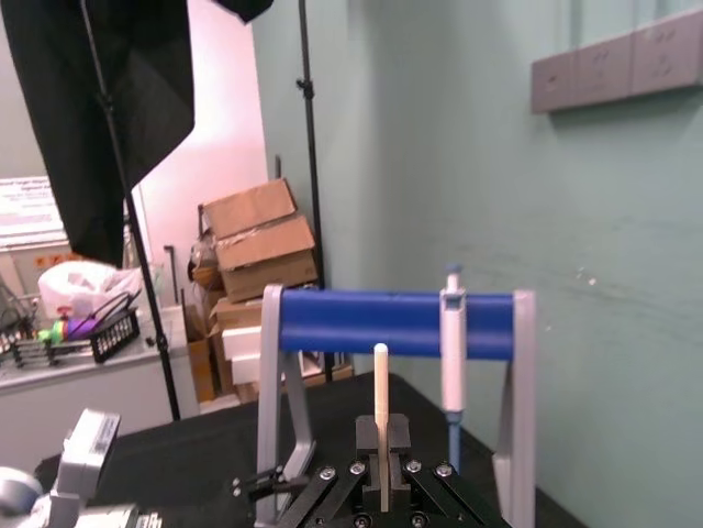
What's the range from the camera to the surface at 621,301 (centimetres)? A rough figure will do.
70 cm
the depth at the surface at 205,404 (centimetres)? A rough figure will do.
217 cm
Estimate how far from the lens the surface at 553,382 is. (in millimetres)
859 mm
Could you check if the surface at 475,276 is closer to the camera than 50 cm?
nope
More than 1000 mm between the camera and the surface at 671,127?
nope
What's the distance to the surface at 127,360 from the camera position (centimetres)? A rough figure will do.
115 cm
